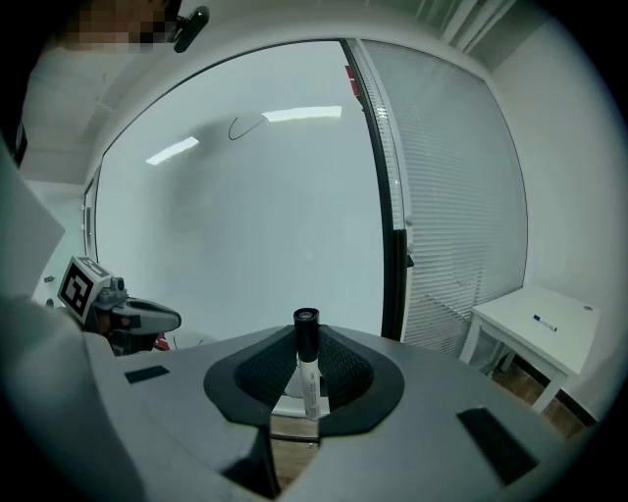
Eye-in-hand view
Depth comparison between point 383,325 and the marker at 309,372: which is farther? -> point 383,325
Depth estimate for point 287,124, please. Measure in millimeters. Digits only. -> 229
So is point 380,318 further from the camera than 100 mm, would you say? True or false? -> true
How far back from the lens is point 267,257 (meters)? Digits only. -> 0.255
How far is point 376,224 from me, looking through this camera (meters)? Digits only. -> 0.239
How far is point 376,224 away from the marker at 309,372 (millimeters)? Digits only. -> 228
